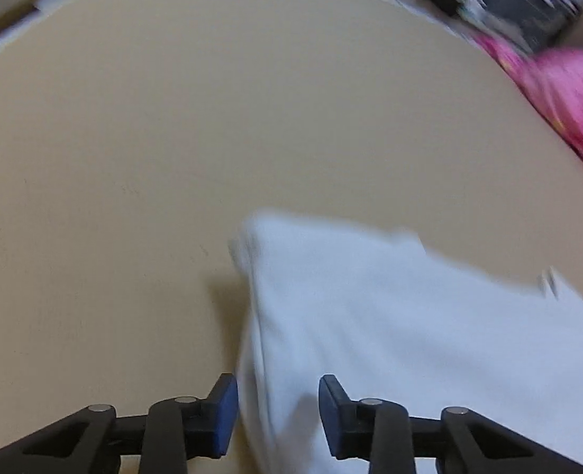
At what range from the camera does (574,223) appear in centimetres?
62.7

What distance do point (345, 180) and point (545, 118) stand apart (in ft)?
3.610

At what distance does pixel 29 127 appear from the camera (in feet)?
0.991

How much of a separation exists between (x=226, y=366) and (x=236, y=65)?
393 mm

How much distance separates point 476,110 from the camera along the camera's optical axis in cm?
74.1

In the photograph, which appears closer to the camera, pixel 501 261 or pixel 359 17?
pixel 501 261

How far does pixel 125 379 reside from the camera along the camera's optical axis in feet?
0.672

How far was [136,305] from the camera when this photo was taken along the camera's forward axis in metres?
0.238

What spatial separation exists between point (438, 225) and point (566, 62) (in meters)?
1.334

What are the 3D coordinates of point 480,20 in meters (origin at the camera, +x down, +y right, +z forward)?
(-1.217, 1.018, 1.756)

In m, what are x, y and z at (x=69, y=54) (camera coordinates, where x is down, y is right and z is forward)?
(-0.233, -0.265, 0.392)

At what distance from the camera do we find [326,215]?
0.356m

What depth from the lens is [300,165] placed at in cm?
38.9

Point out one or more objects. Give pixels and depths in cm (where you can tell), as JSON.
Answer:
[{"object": "white garment", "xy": [424, 337]}, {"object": "beige table", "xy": [106, 173], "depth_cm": 29.8}]

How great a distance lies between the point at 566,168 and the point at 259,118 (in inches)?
33.59

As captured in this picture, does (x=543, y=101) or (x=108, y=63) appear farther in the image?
(x=543, y=101)

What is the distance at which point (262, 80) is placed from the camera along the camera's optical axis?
18.68 inches

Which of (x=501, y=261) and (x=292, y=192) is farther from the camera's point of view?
(x=501, y=261)
